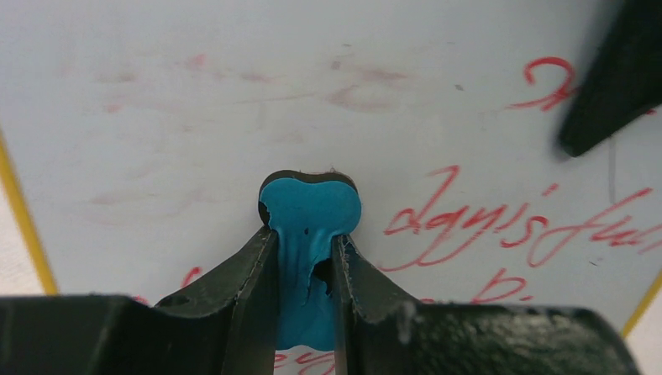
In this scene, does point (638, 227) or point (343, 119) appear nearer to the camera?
point (343, 119)

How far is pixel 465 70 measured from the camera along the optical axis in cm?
12.6

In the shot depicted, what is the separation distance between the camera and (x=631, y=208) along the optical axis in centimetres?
16.3

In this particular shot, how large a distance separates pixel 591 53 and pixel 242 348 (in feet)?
0.472

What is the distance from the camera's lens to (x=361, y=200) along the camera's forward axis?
0.147m

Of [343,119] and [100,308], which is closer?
[100,308]

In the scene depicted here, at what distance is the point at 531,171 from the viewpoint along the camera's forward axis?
14.8 cm

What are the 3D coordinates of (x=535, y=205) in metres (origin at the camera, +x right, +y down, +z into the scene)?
(0.087, 0.008, 0.157)

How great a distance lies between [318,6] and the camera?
11.3 centimetres

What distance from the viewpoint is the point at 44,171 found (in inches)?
4.97

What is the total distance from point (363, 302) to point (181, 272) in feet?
0.341

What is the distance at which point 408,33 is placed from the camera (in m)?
0.118

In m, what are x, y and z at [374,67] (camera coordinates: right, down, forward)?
(0.014, -0.040, 0.123)

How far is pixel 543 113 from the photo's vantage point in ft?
0.447

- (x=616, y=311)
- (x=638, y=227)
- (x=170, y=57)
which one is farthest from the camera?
(x=616, y=311)

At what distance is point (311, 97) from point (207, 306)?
0.080m

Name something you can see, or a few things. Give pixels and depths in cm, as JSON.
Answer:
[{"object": "blue eraser", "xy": [309, 206], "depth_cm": 12.9}]
